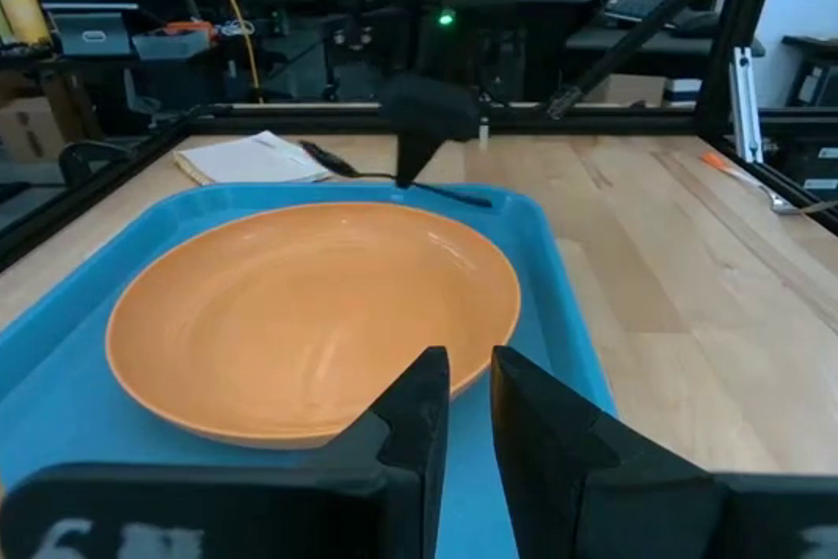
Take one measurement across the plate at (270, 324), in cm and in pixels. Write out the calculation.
Physical span ≈ 24.6 cm
Opposite edges: (125, 388), (501, 251)
Apparent span = √((501 − 125)² + (388 − 251)²) = 400 px
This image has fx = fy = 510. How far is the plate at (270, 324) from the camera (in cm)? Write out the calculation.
Depth = focal length × physical span ÷ apparent span = 510 × 24.6 ÷ 400 = 31.4 cm
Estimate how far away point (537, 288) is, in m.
0.38
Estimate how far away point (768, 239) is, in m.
0.45
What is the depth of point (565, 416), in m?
0.07
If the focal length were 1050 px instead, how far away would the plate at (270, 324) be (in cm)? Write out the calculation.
Depth = focal length × physical span ÷ apparent span = 1050 × 24.6 ÷ 400 = 64.6 cm
